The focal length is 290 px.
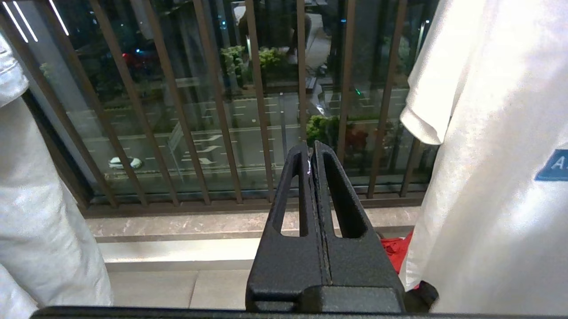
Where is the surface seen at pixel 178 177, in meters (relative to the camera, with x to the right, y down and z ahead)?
(-0.414, 0.055, 1.120)

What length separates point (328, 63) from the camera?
84.3cm

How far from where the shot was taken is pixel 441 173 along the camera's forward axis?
48.1 cm

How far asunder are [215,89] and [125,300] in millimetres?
988

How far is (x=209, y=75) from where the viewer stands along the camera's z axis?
0.865 m

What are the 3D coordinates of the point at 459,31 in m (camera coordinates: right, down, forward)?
(0.235, -0.176, 0.381)

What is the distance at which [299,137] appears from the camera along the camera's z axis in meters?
0.986

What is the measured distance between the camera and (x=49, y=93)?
906mm

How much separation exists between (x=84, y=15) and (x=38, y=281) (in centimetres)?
66.4

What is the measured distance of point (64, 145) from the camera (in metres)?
1.041

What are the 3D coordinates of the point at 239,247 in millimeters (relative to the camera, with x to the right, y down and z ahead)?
(-190, 357, 1215)

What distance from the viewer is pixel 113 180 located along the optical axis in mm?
1137

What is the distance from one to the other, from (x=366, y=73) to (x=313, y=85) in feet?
0.528

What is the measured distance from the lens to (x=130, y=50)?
0.819 metres

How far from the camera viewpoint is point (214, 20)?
77.0 centimetres

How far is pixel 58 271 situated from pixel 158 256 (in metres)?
0.651

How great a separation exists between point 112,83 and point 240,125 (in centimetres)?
41.1

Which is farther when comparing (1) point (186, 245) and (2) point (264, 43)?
(1) point (186, 245)

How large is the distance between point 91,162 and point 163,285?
1.967 feet

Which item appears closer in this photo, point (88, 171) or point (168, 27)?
point (168, 27)

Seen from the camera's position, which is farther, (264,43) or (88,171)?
(88,171)
